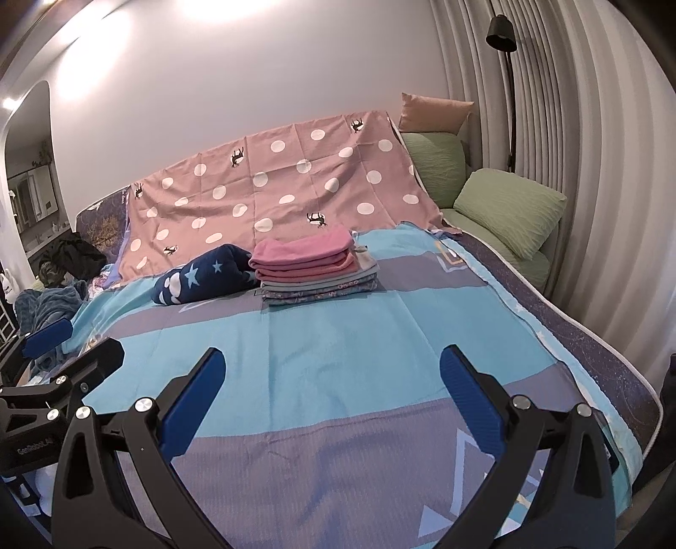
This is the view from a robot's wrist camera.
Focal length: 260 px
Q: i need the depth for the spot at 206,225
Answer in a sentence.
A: The spot at 206,225 appears at a camera distance of 0.991 m.
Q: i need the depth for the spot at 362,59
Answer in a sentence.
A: The spot at 362,59 appears at a camera distance of 1.057 m.
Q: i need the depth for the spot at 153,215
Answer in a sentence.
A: The spot at 153,215 appears at a camera distance of 1.042 m.
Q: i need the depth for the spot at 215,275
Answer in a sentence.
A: The spot at 215,275 appears at a camera distance of 0.530 m.
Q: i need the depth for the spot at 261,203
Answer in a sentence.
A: The spot at 261,203 appears at a camera distance of 1.039 m.
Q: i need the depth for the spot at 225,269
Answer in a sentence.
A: The spot at 225,269 appears at a camera distance of 0.527 m.
